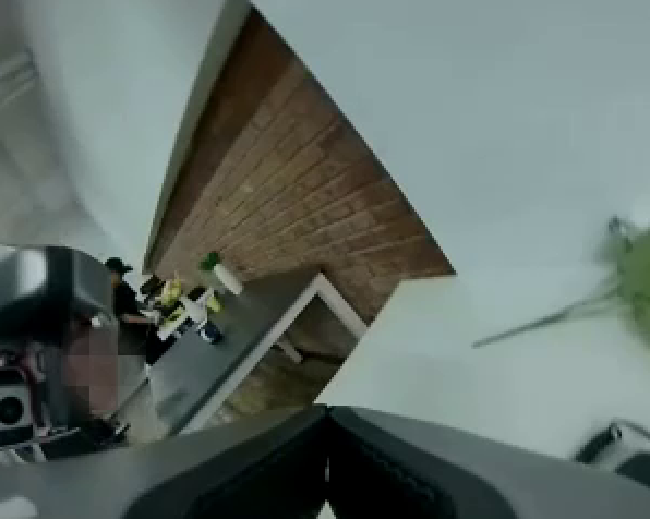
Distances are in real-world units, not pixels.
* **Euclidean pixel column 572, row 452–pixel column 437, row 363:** 21 centimetres
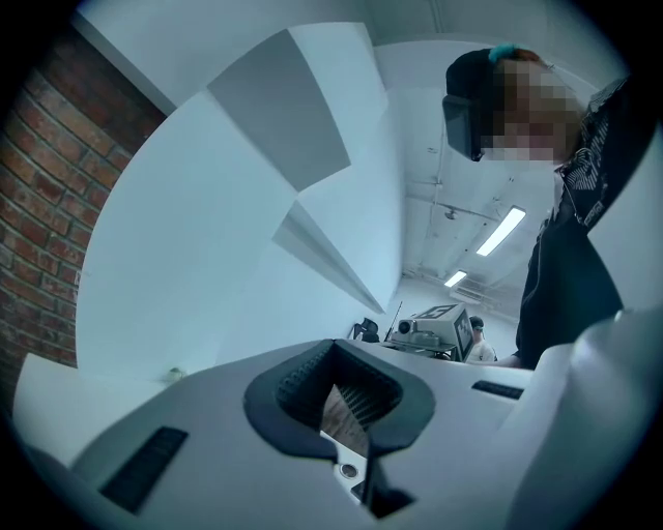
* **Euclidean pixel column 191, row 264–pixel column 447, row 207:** 219 centimetres
